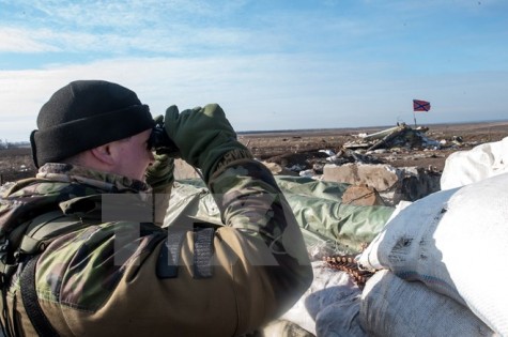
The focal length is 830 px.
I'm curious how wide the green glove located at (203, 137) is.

0.4ft.

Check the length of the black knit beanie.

0.8ft.

